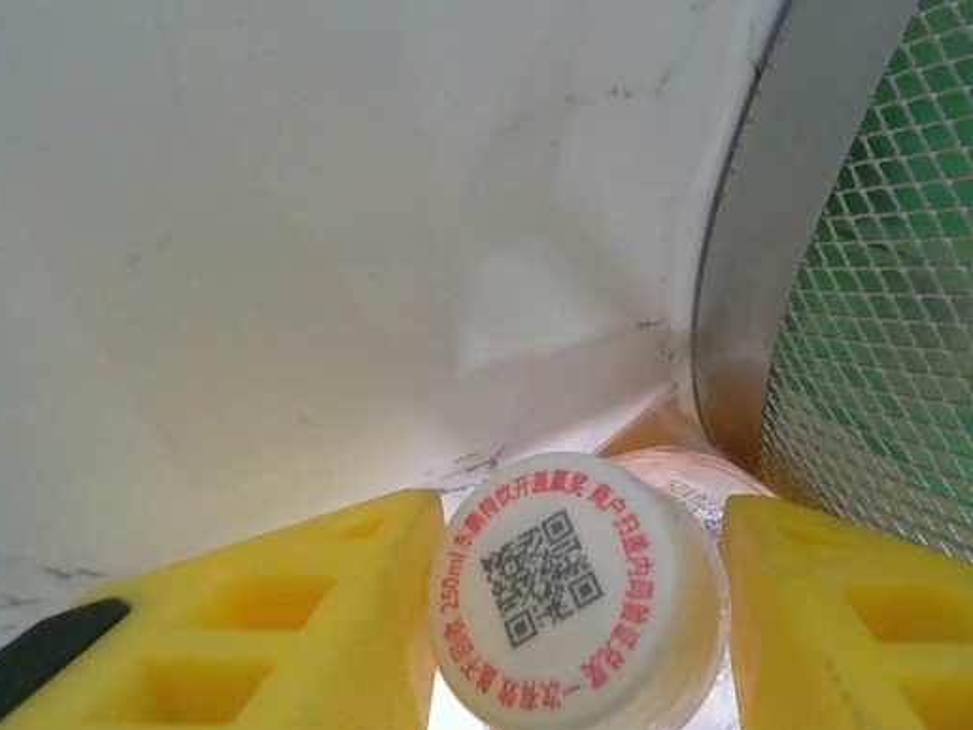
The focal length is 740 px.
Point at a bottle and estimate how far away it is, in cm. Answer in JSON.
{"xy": [577, 587], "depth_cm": 7.4}
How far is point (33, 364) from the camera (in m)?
0.062
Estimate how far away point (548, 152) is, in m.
0.084
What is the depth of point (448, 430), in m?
0.101
